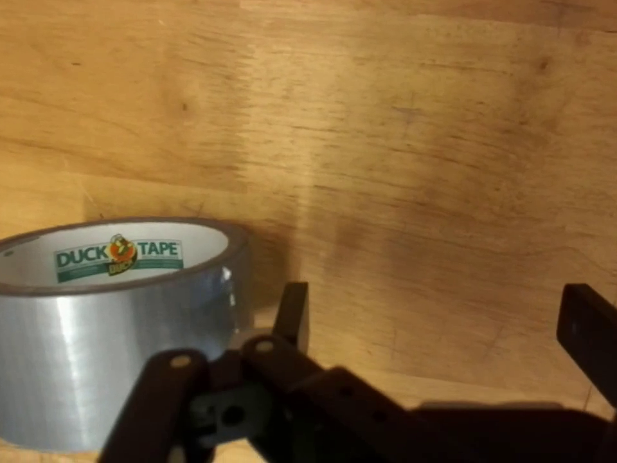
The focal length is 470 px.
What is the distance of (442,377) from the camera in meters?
0.213

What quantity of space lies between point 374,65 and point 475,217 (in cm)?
7.3

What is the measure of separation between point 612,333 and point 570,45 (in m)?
0.107

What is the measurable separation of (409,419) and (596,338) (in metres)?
0.082

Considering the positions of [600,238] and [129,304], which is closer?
[129,304]

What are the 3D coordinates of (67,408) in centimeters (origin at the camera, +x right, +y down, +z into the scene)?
(-6.7, 4.9, 13.8)

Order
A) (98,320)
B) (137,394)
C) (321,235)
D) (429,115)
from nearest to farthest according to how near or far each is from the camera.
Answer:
(137,394)
(98,320)
(429,115)
(321,235)

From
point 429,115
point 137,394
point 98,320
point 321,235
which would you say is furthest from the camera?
point 321,235

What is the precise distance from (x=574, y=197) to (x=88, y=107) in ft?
0.668

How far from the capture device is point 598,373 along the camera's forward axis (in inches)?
5.08

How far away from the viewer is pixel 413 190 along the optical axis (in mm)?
192

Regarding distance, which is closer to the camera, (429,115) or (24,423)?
(24,423)

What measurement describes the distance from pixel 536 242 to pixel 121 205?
180 millimetres

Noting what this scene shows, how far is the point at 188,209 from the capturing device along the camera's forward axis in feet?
0.695

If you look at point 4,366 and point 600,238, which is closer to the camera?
point 4,366

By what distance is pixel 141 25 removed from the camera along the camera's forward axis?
19.4cm

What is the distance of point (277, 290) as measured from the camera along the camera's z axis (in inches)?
8.49

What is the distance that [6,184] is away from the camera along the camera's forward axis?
0.732 ft

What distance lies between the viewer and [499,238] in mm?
191

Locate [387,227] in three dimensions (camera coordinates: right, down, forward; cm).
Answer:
(3.4, -0.2, 19.8)

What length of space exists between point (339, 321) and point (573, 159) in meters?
0.119

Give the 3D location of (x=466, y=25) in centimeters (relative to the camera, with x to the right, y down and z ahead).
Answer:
(5.9, -7.7, 17.2)

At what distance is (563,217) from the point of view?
18.4 cm
